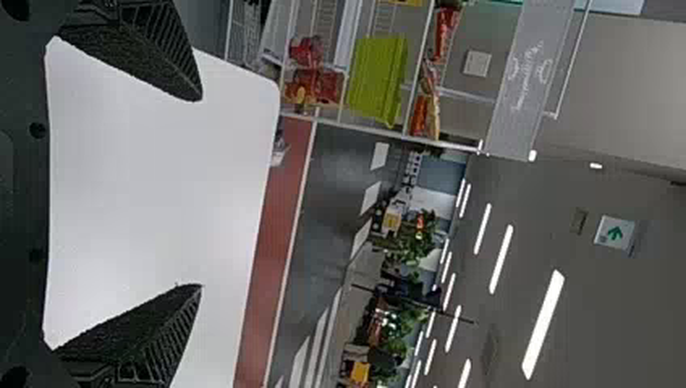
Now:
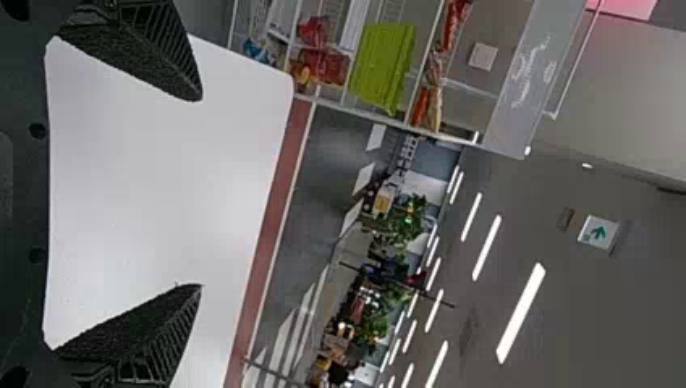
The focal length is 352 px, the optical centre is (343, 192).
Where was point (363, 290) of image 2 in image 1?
[378, 311]
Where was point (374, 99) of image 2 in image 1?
[371, 112]
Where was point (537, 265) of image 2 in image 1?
[555, 273]
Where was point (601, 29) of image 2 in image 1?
[592, 28]
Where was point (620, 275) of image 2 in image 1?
[644, 276]
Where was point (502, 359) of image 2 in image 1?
[529, 374]
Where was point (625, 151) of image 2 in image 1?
[632, 146]
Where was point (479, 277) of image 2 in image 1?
[496, 289]
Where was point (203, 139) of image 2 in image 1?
[180, 143]
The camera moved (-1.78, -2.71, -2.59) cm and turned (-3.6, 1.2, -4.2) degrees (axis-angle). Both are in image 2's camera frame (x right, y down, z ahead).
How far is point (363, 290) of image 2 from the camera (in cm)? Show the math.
Same point in image 1: (378, 311)
Lens distortion: small
Corrected for the turn = (378, 311) rotated by (3.6, -1.2, 4.2) degrees = (362, 289)
Shift in x = 362 - 363 = -1 px, too small to triangulate
Estimated depth ≈ 1086.3 cm
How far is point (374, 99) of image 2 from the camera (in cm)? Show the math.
Same point in image 1: (371, 112)
Lens distortion: small
Corrected for the turn = (371, 112) rotated by (3.6, -1.2, 4.2) degrees = (371, 91)
Shift in y = 91 - 99 = -8 px, too small to triangulate
Estimated depth ≈ 144.7 cm
